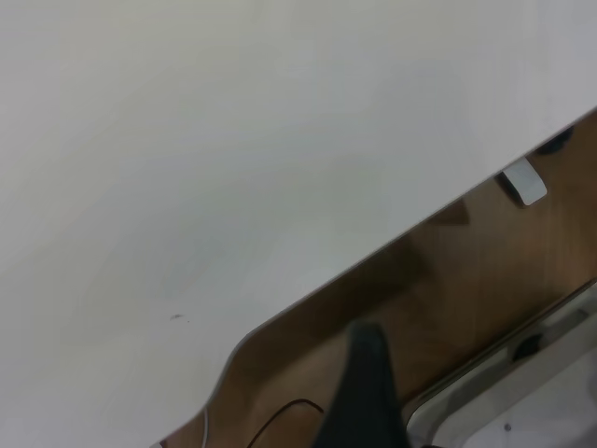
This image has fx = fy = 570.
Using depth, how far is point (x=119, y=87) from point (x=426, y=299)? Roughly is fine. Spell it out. Ninety-seven centimetres
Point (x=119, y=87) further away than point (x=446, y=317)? No
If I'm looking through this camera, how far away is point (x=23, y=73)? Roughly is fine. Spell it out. Forty centimetres
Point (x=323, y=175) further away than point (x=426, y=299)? No
